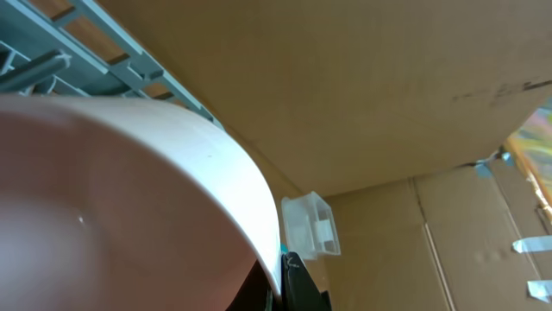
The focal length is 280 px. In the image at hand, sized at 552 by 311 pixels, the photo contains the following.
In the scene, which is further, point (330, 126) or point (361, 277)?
point (361, 277)

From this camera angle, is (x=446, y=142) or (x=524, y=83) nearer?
(x=524, y=83)

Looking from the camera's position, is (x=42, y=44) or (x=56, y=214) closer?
(x=56, y=214)

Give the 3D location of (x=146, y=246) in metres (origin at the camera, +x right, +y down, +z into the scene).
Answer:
(-0.061, 0.042, 0.130)

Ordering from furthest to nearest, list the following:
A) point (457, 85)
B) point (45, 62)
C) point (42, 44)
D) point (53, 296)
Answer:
point (457, 85) > point (42, 44) > point (45, 62) > point (53, 296)

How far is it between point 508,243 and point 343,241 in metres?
0.623

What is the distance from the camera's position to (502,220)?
3.579 ft

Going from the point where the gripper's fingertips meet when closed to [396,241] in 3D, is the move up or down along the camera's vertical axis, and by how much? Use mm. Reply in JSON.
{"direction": "down", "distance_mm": 332}

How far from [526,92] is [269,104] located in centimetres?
67.2

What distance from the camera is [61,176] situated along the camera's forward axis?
4.34 inches

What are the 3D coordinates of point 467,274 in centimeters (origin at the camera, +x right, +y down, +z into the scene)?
(73.6, 45.5, 107.3)

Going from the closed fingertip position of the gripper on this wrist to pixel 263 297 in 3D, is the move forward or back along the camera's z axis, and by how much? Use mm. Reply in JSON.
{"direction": "back", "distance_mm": 36}

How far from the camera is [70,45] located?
23.7 cm

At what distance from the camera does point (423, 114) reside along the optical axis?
2.465 feet

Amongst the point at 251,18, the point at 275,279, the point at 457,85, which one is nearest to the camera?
the point at 275,279

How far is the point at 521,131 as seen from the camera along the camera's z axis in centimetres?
122.1

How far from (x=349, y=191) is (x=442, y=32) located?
92.8cm

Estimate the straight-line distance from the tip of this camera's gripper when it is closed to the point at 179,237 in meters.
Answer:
0.054

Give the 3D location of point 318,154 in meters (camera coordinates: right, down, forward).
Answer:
(0.133, -0.007, 0.894)

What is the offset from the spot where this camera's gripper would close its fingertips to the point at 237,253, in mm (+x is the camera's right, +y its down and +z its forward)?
(-15, 6, 20)

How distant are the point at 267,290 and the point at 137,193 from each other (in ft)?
0.283

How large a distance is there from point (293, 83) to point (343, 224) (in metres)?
0.916

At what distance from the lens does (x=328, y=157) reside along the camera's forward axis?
0.933 m

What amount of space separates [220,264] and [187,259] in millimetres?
18

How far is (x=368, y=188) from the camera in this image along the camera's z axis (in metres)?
1.319

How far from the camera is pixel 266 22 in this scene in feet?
1.408

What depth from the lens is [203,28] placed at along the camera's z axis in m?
0.424
